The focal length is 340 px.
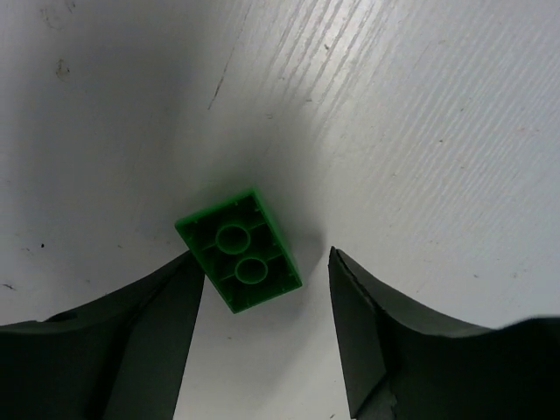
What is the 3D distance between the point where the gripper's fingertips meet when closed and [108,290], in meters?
0.077

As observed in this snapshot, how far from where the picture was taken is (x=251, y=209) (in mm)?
129

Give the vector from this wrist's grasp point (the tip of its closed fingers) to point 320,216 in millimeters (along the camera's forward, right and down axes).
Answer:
(4, 24, -16)

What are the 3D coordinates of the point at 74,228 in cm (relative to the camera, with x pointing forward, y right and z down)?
(14.3, -8.6, 0.6)

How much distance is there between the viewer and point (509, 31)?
126mm

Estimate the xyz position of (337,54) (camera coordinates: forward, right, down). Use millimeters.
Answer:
(123, 21, -58)

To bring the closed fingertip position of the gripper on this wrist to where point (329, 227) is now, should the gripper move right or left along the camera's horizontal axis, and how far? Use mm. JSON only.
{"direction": "right", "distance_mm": 29}

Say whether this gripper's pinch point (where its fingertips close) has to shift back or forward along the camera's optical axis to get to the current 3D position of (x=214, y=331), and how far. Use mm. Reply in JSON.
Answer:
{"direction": "forward", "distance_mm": 28}

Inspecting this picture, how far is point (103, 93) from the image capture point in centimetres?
12.1

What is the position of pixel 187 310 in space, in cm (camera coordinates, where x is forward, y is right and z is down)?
(12.1, -3.3, 3.3)

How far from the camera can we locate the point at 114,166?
0.133 meters

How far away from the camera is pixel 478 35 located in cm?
12.5

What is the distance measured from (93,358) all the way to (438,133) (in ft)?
0.463

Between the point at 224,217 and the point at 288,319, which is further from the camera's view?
the point at 288,319

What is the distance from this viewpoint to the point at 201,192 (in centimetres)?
14.2

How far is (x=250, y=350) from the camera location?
187 millimetres

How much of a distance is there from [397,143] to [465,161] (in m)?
0.033

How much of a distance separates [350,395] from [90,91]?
0.436ft

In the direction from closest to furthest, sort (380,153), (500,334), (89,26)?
(500,334) → (89,26) → (380,153)

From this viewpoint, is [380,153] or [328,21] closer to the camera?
[328,21]

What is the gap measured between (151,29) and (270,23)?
0.040 meters

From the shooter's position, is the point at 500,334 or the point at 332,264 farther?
the point at 332,264

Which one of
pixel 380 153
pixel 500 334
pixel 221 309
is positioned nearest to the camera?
pixel 500 334

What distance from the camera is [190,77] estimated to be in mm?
121

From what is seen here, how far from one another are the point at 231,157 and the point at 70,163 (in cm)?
6.2

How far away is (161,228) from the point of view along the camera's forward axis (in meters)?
0.147

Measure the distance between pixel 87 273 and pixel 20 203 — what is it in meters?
0.040
